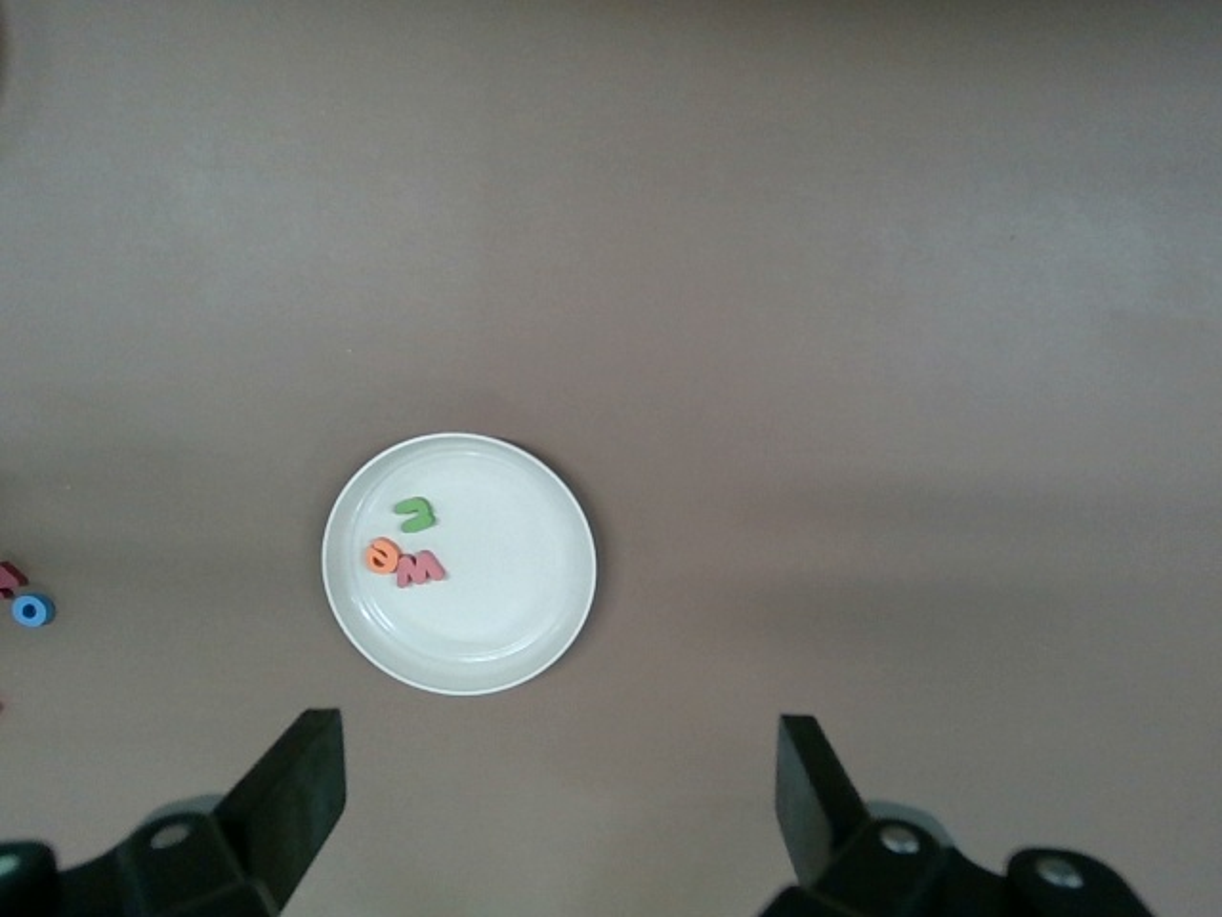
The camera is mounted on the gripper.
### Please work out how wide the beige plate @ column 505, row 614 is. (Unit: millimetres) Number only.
200

